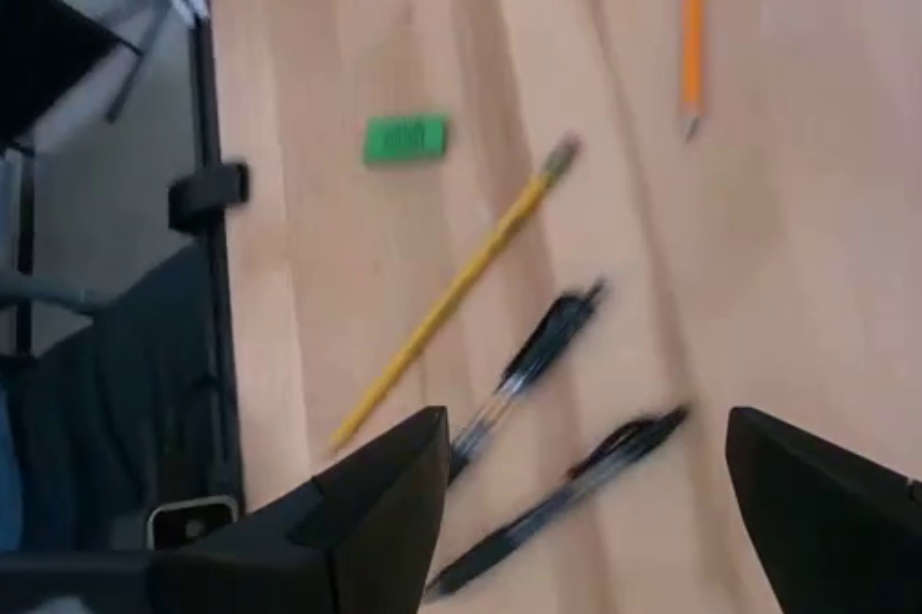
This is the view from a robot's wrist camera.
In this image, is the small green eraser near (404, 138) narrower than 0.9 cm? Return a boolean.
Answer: False
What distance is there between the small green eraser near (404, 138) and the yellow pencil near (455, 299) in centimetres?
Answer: 8.6 cm.
